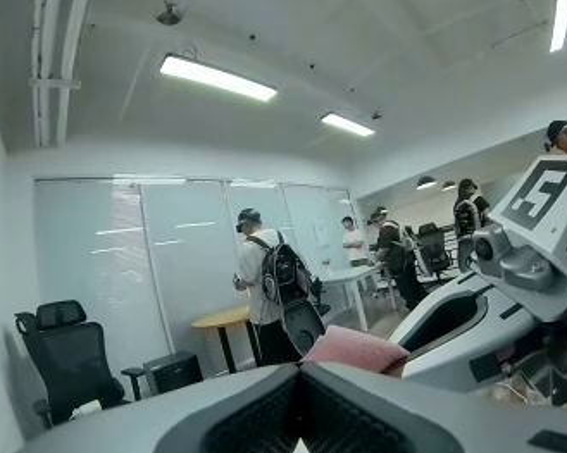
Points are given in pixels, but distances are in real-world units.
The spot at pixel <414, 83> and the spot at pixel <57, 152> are 5.50 m apart.
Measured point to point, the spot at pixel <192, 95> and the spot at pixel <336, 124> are 2.06 m apart.
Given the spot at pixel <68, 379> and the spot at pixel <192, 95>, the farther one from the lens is the spot at pixel <192, 95>.
